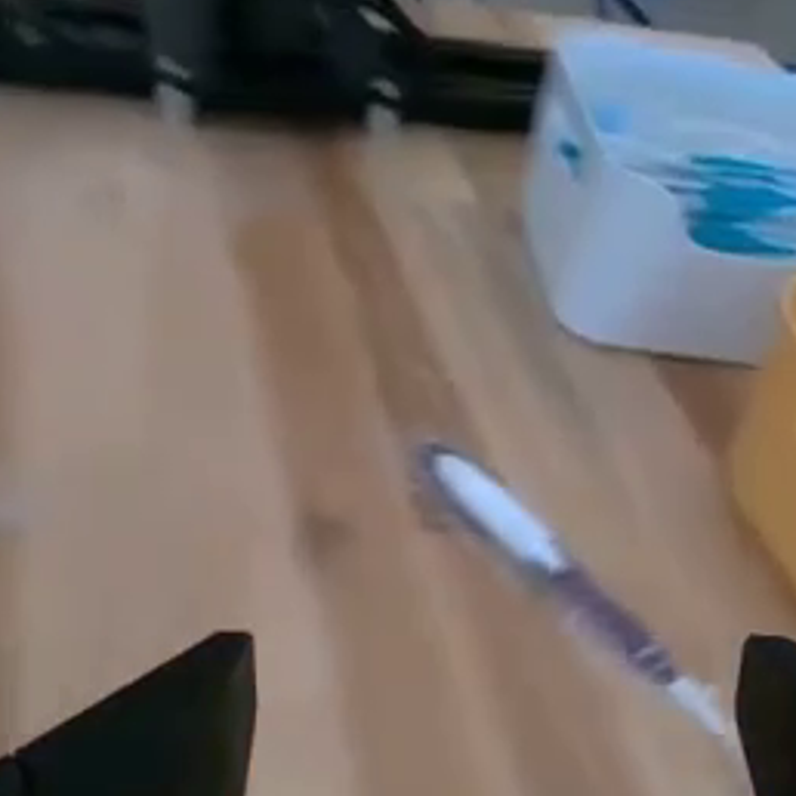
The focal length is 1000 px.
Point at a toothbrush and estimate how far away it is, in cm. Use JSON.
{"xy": [461, 482], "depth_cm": 35.4}
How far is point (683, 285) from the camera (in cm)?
41.7
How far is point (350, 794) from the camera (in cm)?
26.9
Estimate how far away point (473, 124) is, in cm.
55.8
